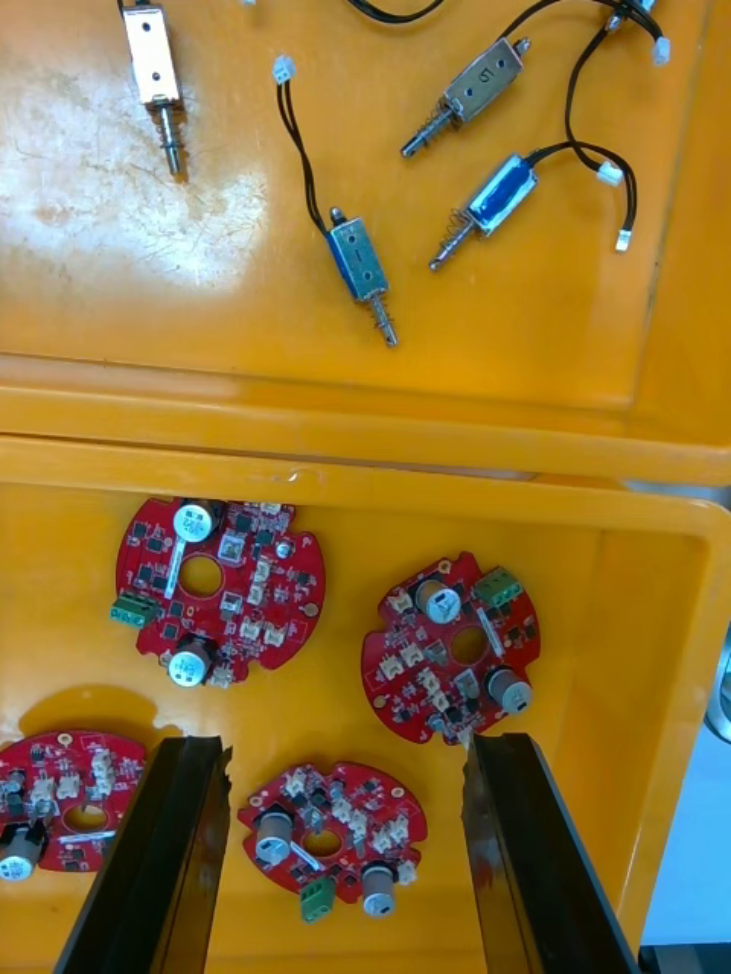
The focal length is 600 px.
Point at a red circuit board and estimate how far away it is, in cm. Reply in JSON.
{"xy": [395, 671], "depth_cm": 27.4}
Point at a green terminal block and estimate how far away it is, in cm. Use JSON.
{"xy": [498, 586], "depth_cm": 27.7}
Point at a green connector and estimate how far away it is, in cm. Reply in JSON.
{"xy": [316, 901], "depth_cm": 29.9}
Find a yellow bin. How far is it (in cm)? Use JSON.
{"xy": [632, 617], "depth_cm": 26.4}
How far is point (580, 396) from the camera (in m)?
0.272
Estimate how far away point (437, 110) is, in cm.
23.7
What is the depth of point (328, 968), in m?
0.322
